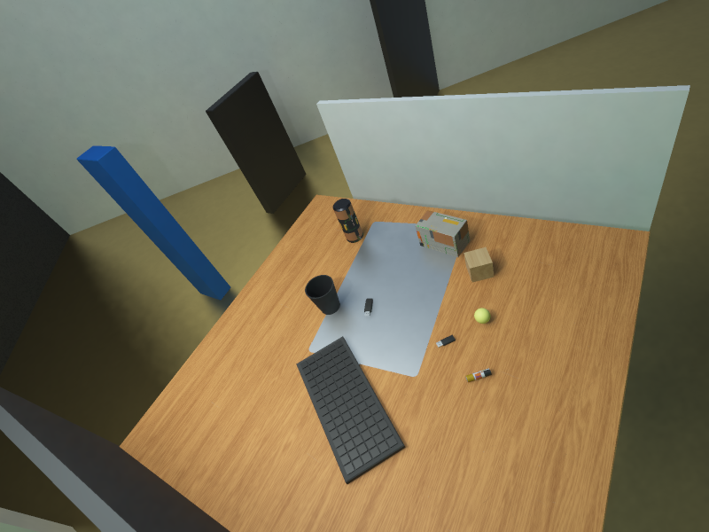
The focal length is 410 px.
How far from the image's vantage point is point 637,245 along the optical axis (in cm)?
92.9

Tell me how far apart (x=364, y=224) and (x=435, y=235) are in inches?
11.02

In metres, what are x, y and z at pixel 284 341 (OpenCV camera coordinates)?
(-0.179, 0.195, 1.054)

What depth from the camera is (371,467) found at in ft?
2.549

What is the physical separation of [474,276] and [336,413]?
0.450 m

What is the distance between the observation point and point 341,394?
0.891 m

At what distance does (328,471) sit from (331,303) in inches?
15.09

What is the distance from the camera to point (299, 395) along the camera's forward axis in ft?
3.075

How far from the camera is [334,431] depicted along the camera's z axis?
83.7 centimetres

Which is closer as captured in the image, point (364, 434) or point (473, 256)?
point (364, 434)

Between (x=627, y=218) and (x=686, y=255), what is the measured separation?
0.946m

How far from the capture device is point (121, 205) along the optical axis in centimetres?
208.7

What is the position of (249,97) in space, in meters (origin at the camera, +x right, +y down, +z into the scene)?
(-0.671, -1.073, 2.620)

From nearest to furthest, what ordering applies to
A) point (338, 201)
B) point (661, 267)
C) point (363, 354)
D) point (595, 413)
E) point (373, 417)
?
point (595, 413)
point (373, 417)
point (363, 354)
point (338, 201)
point (661, 267)

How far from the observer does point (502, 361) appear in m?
0.846

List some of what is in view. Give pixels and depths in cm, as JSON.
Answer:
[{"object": "keyboard", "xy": [348, 410], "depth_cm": 86.0}, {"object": "box", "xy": [443, 233], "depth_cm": 102.9}, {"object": "cup", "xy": [321, 288], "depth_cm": 107.5}, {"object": "block", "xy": [479, 264], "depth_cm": 96.1}]

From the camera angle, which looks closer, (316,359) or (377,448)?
(377,448)

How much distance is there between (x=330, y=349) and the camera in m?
0.974
